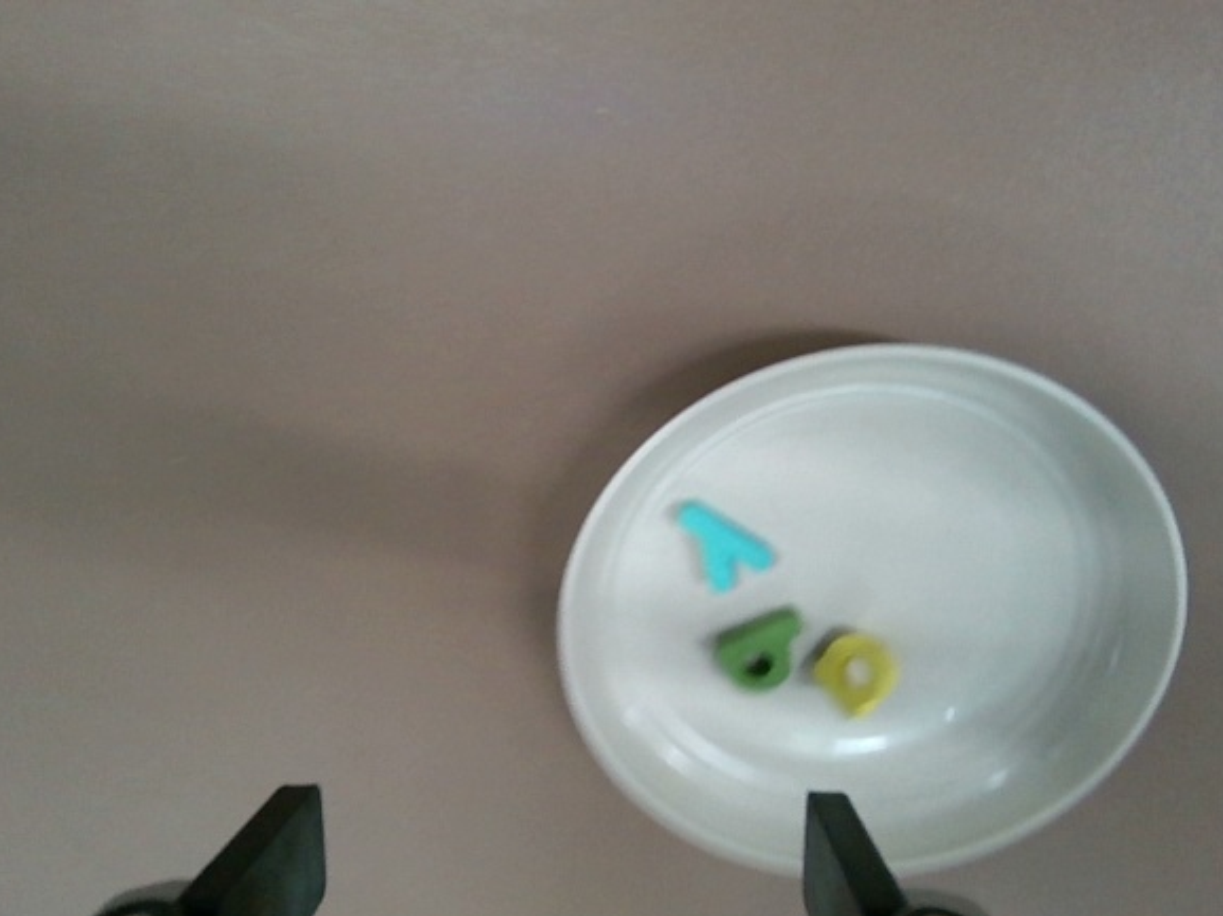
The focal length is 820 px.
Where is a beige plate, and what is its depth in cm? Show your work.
Location: (959, 479)
Edge pixels: (559, 610), (1185, 610)
Size in pixels = 1185 - 559 = 626 px
True size ≈ 19.7 cm
Distance from the camera = focal length × true size / size in pixels = 820 × 19.7 / 626 = 25.8 cm
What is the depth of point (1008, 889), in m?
0.334
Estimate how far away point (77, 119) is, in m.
0.247
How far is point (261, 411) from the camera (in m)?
0.280
